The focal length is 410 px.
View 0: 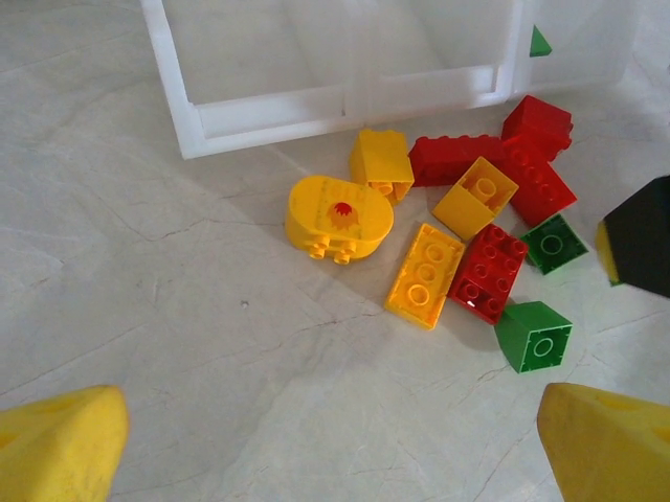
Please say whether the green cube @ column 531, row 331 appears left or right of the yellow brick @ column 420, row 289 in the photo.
Right

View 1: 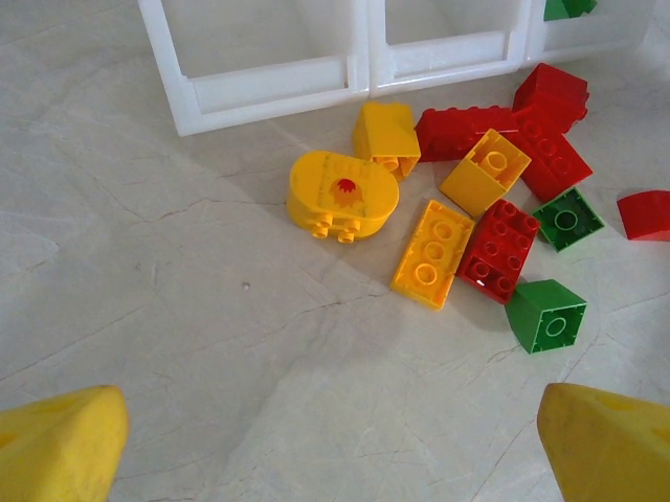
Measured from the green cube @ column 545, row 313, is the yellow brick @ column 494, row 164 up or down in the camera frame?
Up

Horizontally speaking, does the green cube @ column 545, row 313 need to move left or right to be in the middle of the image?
Left

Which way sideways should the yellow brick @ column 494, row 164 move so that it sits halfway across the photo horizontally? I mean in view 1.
Left

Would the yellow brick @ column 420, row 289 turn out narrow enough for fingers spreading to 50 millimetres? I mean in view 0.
Yes

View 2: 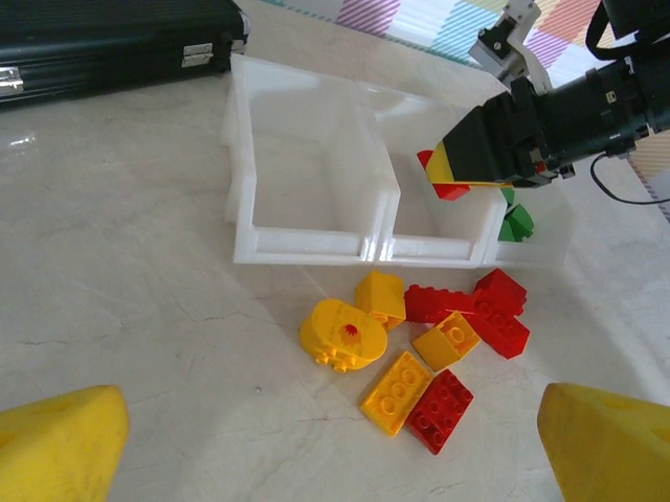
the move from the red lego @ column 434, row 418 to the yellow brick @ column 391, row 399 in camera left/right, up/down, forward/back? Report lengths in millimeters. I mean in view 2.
Left 32 millimetres, up 14 millimetres, forward 3 millimetres

